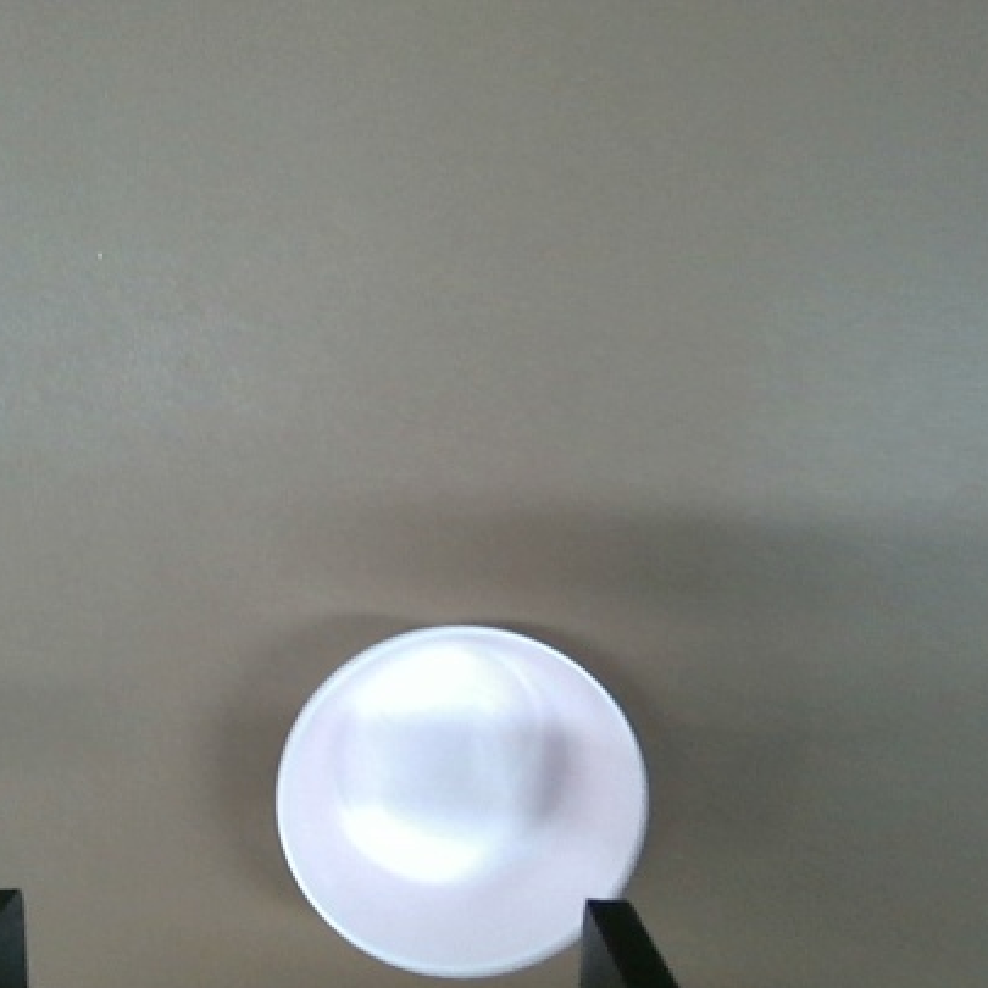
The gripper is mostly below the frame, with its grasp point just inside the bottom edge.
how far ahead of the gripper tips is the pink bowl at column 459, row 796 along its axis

Approximately 0.184 meters.

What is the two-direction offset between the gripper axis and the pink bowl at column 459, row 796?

0.046 meters right and 0.028 meters down.

